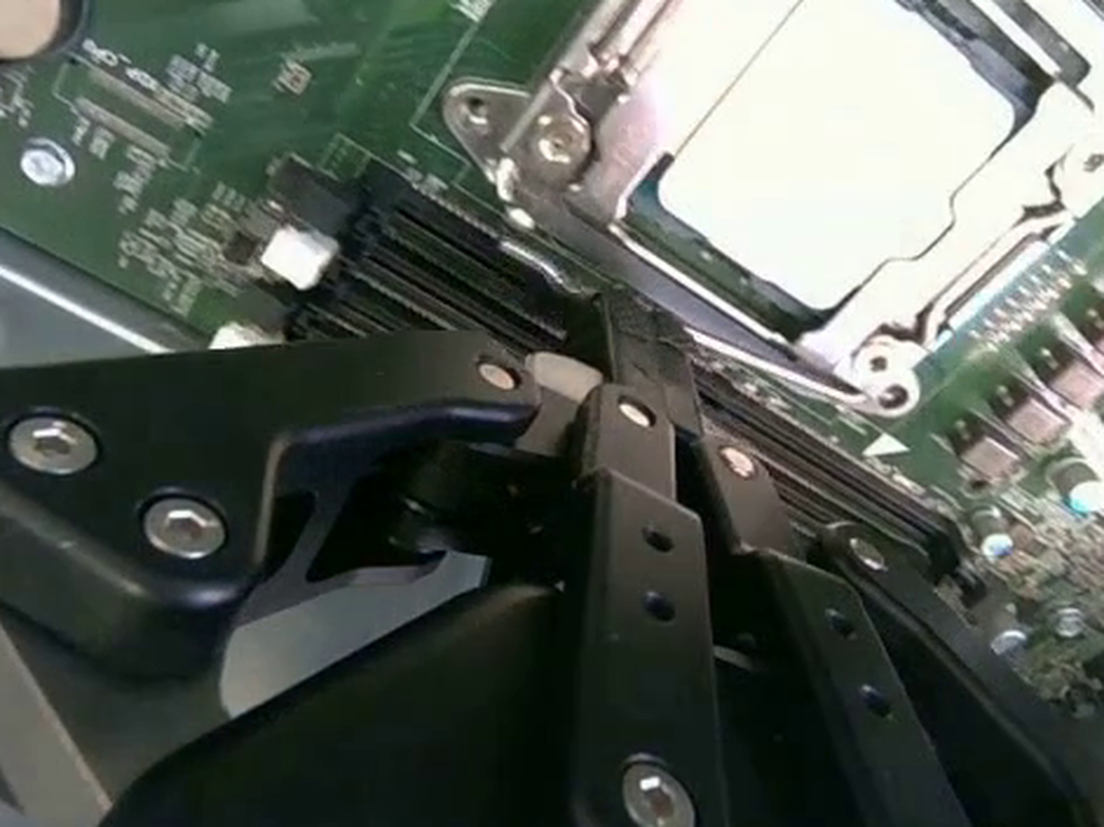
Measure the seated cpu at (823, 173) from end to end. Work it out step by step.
Physical size ≈ 4.4 cm
Edge pixels: (745, 269), (939, 34)
Size in pixels = √((939 − 745)² + (269 − 34)²) = 305 px
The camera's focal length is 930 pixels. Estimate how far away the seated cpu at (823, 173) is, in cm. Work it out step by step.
Distance = focal length × physical size ÷ size in pixels = 930 × 4.4 ÷ 305 = 13.4 cm
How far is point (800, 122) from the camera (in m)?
0.137
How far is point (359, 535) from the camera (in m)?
0.106
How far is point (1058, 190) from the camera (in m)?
0.147
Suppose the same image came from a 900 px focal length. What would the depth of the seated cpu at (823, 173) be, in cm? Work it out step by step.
Distance = focal length × physical size ÷ size in pixels = 900 × 4.4 ÷ 305 = 13.0 cm
